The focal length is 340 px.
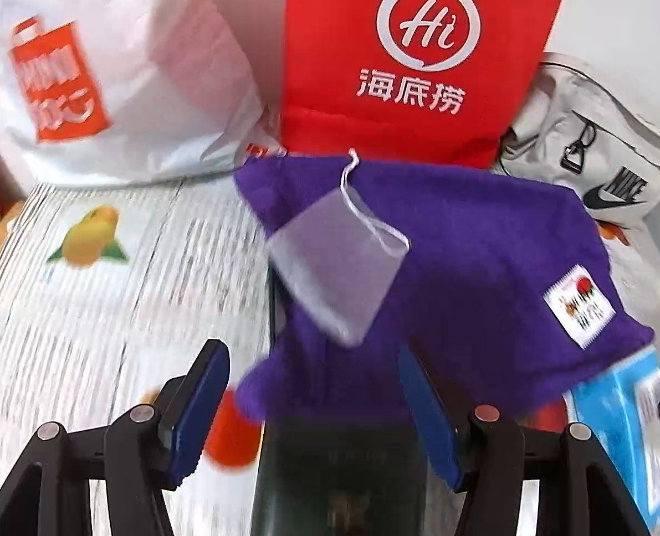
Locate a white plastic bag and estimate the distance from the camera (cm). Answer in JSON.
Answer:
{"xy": [97, 57], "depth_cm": 14.0}

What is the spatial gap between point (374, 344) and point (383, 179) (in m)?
0.14

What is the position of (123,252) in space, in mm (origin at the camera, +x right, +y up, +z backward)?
(-164, 12, -235)

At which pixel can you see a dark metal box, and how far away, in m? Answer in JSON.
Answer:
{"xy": [341, 499], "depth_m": 0.122}

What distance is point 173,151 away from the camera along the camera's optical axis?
24.1 centimetres

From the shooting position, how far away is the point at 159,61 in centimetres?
16.1

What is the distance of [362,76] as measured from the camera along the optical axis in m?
0.25

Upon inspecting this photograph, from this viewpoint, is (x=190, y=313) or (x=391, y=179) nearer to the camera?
(x=190, y=313)

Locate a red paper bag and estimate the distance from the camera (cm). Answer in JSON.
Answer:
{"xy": [418, 41], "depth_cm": 22.1}

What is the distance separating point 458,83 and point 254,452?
320 millimetres

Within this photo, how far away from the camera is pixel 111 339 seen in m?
0.20

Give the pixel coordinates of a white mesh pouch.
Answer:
(333, 274)

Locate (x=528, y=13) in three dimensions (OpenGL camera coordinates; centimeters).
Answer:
(16.7, 20.5, -18.4)

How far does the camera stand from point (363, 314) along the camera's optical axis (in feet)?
0.77

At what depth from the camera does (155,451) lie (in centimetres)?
6.4

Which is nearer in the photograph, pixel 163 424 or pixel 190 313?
pixel 163 424

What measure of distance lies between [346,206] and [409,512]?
0.21 m

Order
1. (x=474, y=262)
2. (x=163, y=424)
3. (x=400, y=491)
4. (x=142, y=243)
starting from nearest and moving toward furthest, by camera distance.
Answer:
(x=163, y=424) < (x=400, y=491) < (x=142, y=243) < (x=474, y=262)

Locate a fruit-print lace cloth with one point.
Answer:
(108, 306)

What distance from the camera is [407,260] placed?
0.27 m

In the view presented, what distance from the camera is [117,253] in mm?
233

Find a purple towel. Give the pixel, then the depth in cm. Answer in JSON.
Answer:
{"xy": [475, 285], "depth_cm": 26.5}

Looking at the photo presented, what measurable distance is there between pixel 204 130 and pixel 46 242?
0.581 ft
